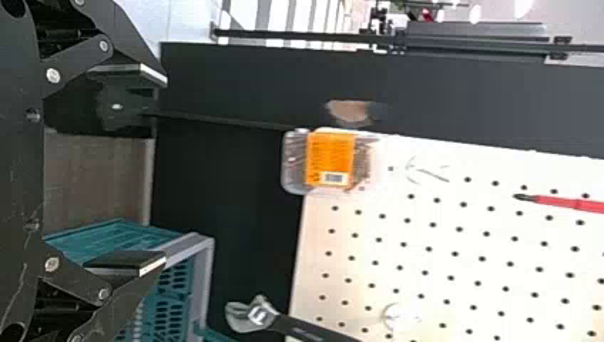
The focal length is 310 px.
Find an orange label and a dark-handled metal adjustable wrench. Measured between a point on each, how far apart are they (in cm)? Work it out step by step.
Orange label: at (329, 158), depth ≈ 28.9 cm
Dark-handled metal adjustable wrench: at (258, 315), depth ≈ 31.5 cm
Difference across the image ≈ 17.5 cm
Depth difference = 31.5 − 28.9 = 2.6 cm
Straight-line distance = √(difference across the image² + depth difference²) = √(17.5² + 2.6²) = 17.7 cm
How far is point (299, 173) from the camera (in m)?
0.30
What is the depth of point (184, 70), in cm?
46.7
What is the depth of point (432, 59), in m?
0.38
